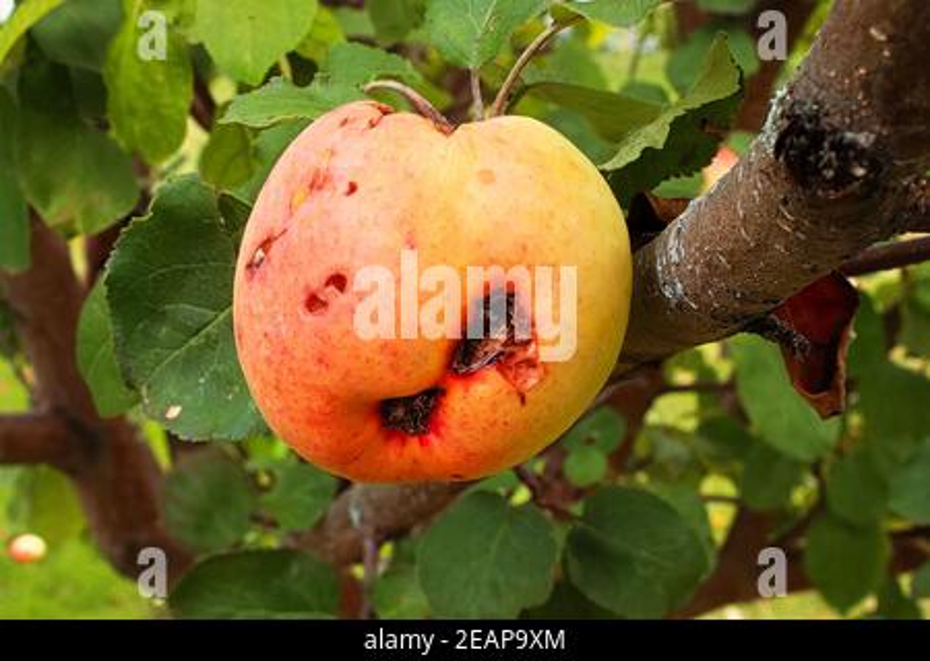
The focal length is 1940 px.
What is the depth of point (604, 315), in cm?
34.5
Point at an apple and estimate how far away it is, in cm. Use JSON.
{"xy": [428, 292], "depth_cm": 33.4}
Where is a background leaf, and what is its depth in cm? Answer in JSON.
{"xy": [180, 315], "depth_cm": 42.0}
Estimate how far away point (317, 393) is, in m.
0.34
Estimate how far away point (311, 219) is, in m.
0.34
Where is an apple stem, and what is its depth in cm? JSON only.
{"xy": [523, 65], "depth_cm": 38.2}
